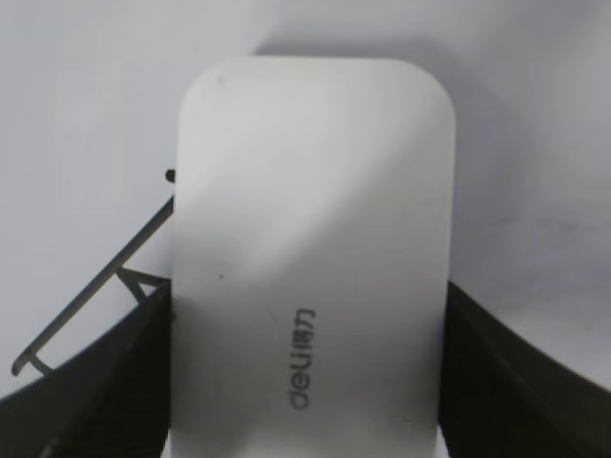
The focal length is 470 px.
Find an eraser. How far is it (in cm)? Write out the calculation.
Pixel: (310, 258)
Edges: (174, 255), (448, 262)
Span in the image = √((448 − 174)² + (262 − 255)²) = 274 px
Actual span ≈ 5.9 cm
Distance = focal length × actual span / span in the image = 470 × 5.9 / 274 = 10.1 cm
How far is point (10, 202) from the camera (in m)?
0.159
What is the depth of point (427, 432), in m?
0.101
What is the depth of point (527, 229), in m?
0.138
